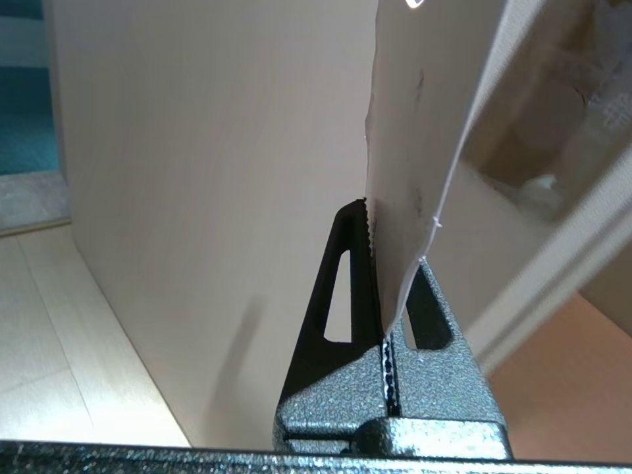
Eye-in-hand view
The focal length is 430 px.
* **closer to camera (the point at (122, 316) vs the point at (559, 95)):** point at (559, 95)
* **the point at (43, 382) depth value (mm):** 893
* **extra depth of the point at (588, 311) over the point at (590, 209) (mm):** 508
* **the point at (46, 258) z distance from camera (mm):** 1100
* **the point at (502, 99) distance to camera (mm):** 234
